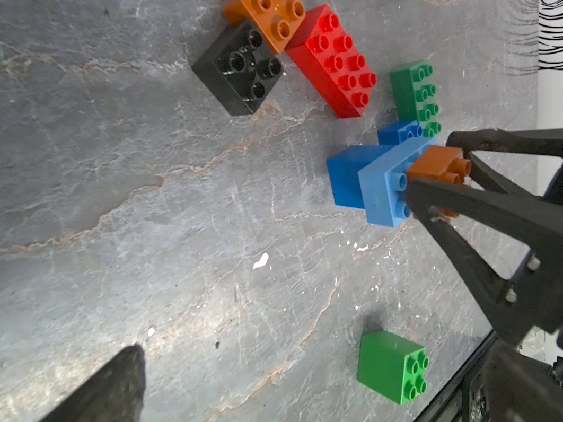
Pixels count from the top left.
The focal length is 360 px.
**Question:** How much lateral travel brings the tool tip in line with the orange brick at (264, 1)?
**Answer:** left: 0.024 m

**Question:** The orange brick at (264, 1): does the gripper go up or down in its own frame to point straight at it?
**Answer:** up

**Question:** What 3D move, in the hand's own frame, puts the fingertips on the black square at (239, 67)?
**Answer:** left: 0.034 m, then up: 0.048 m, then forward: 0.105 m

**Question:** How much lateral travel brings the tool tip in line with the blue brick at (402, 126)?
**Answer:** right: 0.071 m

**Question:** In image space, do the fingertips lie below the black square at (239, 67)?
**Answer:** yes

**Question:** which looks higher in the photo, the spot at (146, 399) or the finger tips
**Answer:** the finger tips

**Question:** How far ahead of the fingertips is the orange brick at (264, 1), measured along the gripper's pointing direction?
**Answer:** 0.131 m

